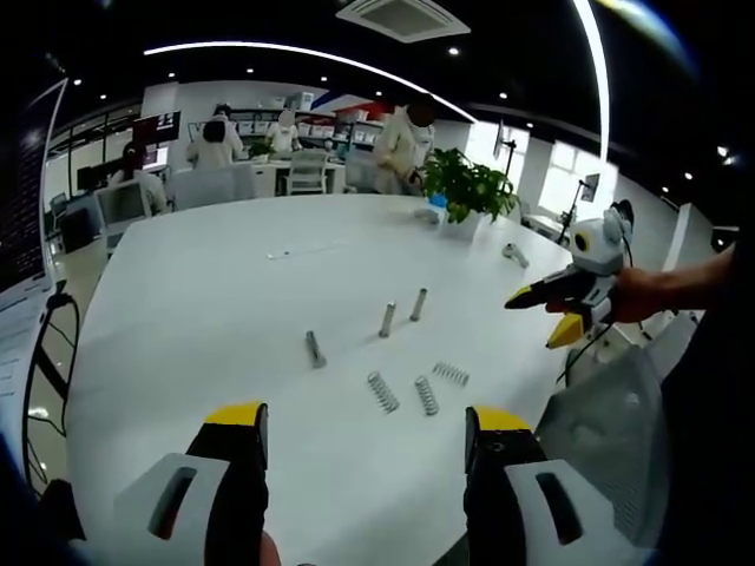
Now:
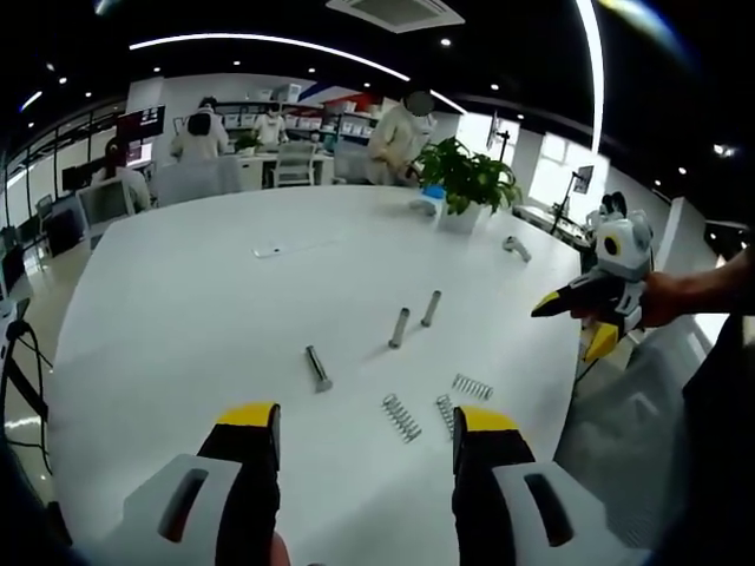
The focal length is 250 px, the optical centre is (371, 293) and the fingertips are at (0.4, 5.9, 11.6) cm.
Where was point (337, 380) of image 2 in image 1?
[331, 358]
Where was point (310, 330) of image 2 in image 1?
[311, 320]
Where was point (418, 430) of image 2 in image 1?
[396, 404]
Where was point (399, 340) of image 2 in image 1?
[387, 330]
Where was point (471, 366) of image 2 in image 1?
[455, 356]
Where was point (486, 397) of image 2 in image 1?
[464, 383]
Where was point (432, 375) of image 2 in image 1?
[415, 361]
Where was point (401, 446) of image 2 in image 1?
[381, 416]
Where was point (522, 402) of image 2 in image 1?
[502, 389]
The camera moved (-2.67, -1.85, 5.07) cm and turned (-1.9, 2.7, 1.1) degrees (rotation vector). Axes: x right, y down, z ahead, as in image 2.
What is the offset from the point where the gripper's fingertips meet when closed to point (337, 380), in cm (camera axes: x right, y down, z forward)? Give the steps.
Same point in image 1: (331, 358)
Lens distortion: small
Without the rotation = (331, 358) rotated by (1.9, -2.7, -1.1) degrees = (320, 351)
Shift in y = 351 − 380 = -29 px
Pixels from centre = 351 − 293 = 58 px
Depth = (focal length × move down − pixels from centre × move ahead) ÷ shift = (250 × (-1.85) − 58 × 5.07) ÷ (-29) = (-462.5 − 294.06) ÷ (-29) = -756.56 ÷ (-29) = 26.1 cm
Right of the camera ≈ -3.7 cm
Down from the camera ≈ 9.5 cm
From the fingertips = (right, down, depth) − fingertips = (-3.7, 9.5, 26.1) − (0.4, 5.9, 11.6) = (-4.1, 3.6, 14.5) cm
Would closing now pinch that exact spot? no
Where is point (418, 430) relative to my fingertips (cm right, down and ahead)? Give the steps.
Same point in image 1: (396, 404)
Lens distortion: too large to triangulate
Depth by eye ≈ 22.3 cm
Right of the camera ≈ 4.8 cm
Down from the camera ≈ 14.0 cm
From the fingertips = (right, down, depth) − fingertips = (4.8, 14.0, 22.3) − (0.4, 5.9, 11.6) = (4.4, 8.1, 10.7) cm
Would closing now pinch that exact spot? no
